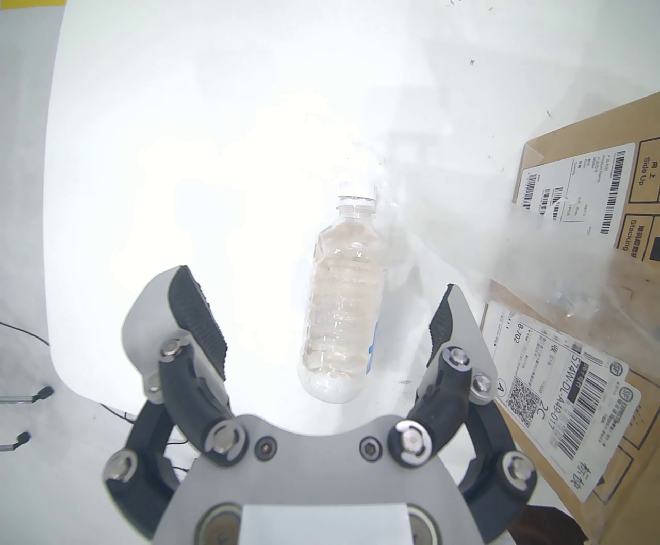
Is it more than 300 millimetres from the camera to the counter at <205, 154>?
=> No.
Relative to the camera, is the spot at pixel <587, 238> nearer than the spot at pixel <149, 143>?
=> Yes.
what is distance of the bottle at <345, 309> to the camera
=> 189 millimetres.
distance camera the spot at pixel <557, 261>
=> 167 millimetres.
